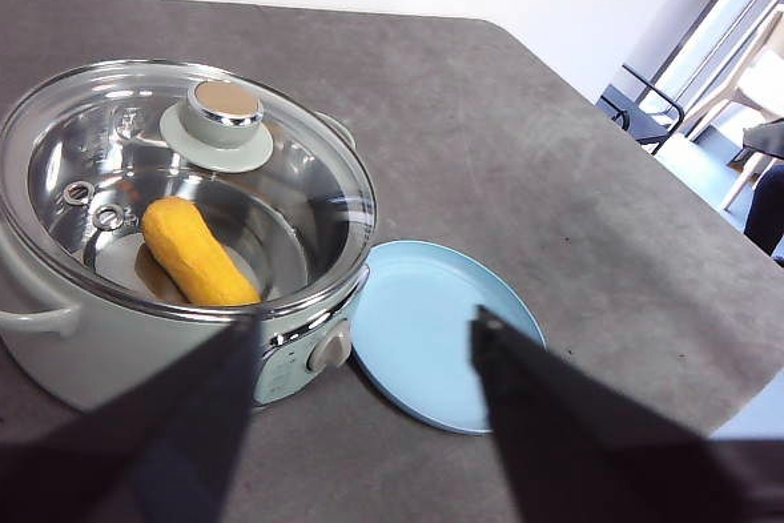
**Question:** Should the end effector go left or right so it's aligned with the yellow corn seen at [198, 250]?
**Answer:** left

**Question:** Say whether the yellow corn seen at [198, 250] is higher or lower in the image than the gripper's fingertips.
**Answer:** higher

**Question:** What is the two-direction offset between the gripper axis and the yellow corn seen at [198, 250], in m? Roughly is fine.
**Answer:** left 0.11 m and down 0.10 m

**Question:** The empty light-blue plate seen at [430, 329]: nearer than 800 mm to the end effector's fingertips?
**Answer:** yes

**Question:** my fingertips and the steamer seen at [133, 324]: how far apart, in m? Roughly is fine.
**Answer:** 0.22 m

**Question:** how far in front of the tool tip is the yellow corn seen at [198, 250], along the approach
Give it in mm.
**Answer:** 256 mm

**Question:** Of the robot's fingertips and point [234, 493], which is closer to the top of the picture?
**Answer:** the robot's fingertips

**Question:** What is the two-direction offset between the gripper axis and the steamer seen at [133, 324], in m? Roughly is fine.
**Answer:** left 0.12 m and down 0.09 m

